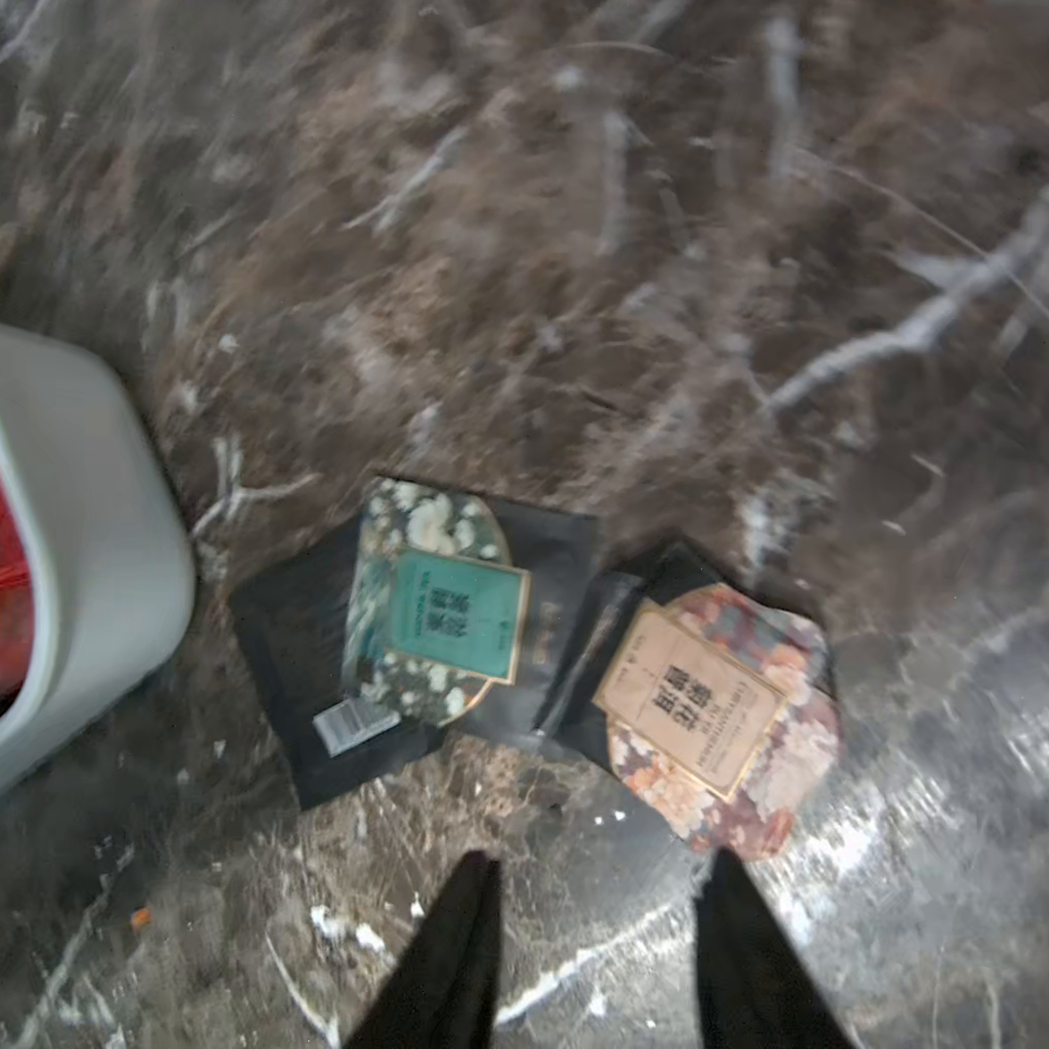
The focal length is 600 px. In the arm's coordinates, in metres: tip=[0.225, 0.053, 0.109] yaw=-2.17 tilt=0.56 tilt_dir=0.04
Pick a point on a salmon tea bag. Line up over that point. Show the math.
Salmon tea bag: pixel (706, 712)
Going straight down, the gripper lands at: (702, 697)
Gap right in the image ≈ 0.001 m
Gap up in the image ≈ -0.004 m
Image right, in the arm's axes = (cos(yaw), sin(yaw)) = (cos(-2.17), sin(-2.17)) = (-0.564, -0.826)
Image up, in the arm's axes = (-sin(yaw), cos(yaw)) = (0.826, -0.564)
Move = gap right · image right + gap up · image up = 0.001 · (-0.564, -0.826) + (-0.004) · (0.826, -0.564) = (-0.004, 0.001) m
New position = tip + move = (0.225, 0.053) + (-0.004, 0.001) = (0.221, 0.054) m
Length of the move = √((-0.004)² + 0.001²) = 0.004 m
Already lined up (within 0.02 m)? 0.004 < 0.02, so yes
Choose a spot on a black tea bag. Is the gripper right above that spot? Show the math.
Black tea bag: pixel (297, 648)
Going straight down, the gripper lands at: (702, 697)
Gap right in the image ≈ -0.159 m
Gap up in the image ≈ 0.003 m
Image right, in the arm's axes = (cos(yaw), sin(yaw)) = (cos(-2.17), sin(-2.17)) = (-0.564, -0.826)
Image up, in the arm's axes = (-sin(yaw), cos(yaw)) = (0.826, -0.564)
Move = gap right · image right + gap up · image up = -0.159 · (-0.564, -0.826) + 0.003 · (0.826, -0.564) = (0.092, 0.130) m
New position = tip + move = (0.225, 0.053) + (0.092, 0.130) = (0.317, 0.183) m
Length of the move = √(0.092² + 0.130²) = 0.159 m
Lined up (within 0.02 m)? 0.159 ≥ 0.02, so no
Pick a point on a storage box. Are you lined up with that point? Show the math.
Storage box: pixel (94, 498)
Going straight down, the gripper lands at: (702, 697)
Gap right in the image ≈ -0.219 m
Gap up in the image ≈ 0.057 m
Image right, in the arm's axes = (cos(yaw), sin(yaw)) = (cos(-2.17), sin(-2.17)) = (-0.564, -0.826)
Image up, in the arm's axes = (-sin(yaw), cos(yaw)) = (0.826, -0.564)
Move = gap right · image right + gap up · image up = -0.219 · (-0.564, -0.826) + 0.057 · (0.826, -0.564) = (0.171, 0.149) m
New position = tip + move = (0.225, 0.053) + (0.171, 0.149) = (0.396, 0.202) m
Length of the move = √(0.171² + 0.149²) = 0.227 m
Lined up (within 0.02 m)? 0.227 ≥ 0.02, so no
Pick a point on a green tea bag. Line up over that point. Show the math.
Green tea bag: pixel (450, 619)
Going straight down, the gripper lands at: (702, 697)
Gap right in the image ≈ -0.088 m
Gap up in the image ≈ 0.017 m
Image right, in the arm's axes = (cos(yaw), sin(yaw)) = (cos(-2.17), sin(-2.17)) = (-0.564, -0.826)
Image up, in the arm's axes = (-sin(yaw), cos(yaw)) = (0.826, -0.564)
Move = gap right · image right + gap up · image up = -0.088 · (-0.564, -0.826) + 0.017 · (0.826, -0.564) = (0.064, 0.063) m
New position = tip + move = (0.225, 0.053) + (0.064, 0.063) = (0.289, 0.116) m
Length of the move = √(0.064² + 0.063²) = 0.090 m
Already lined up (within 0.02 m)? 0.090 ≥ 0.02, so no
